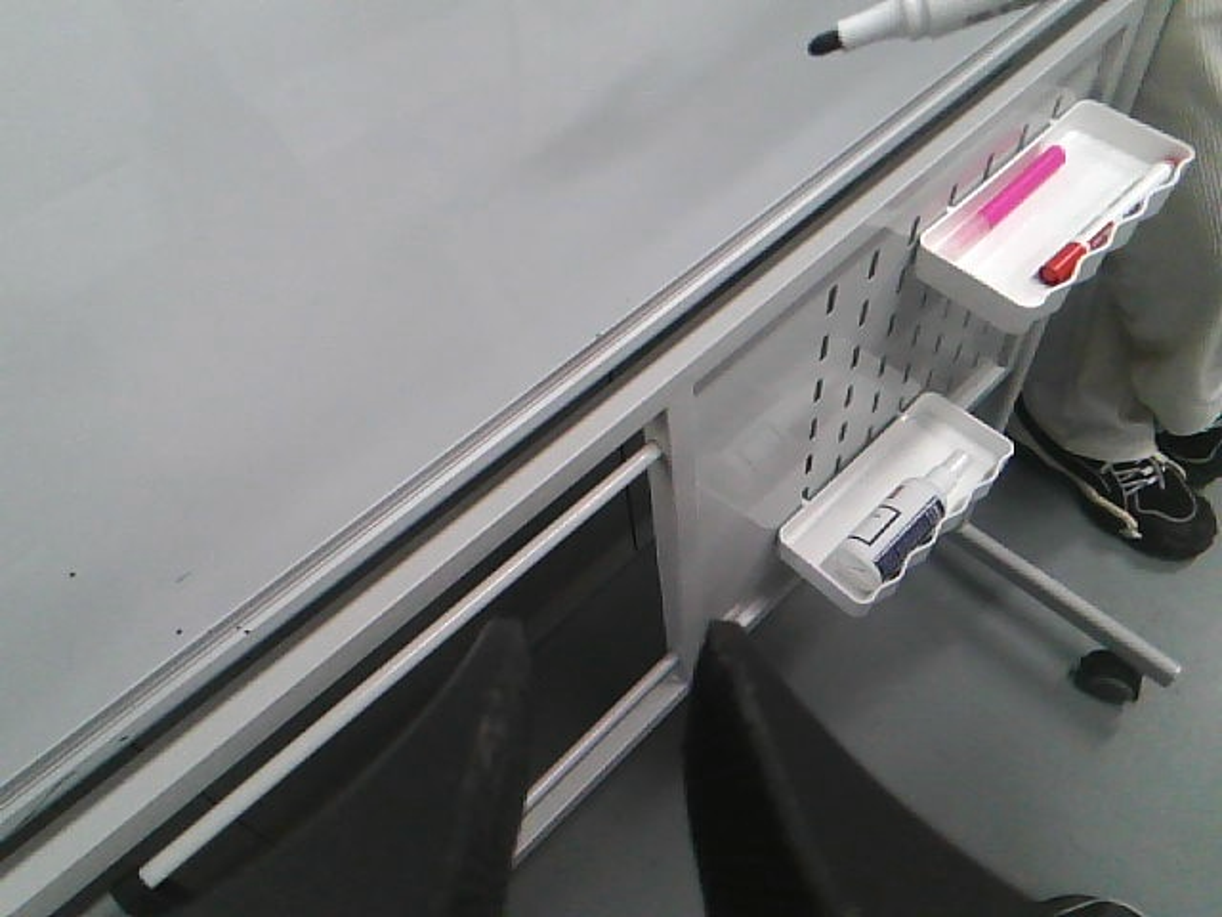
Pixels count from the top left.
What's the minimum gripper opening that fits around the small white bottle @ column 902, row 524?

~41 mm

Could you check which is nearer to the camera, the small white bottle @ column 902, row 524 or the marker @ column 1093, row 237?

the marker

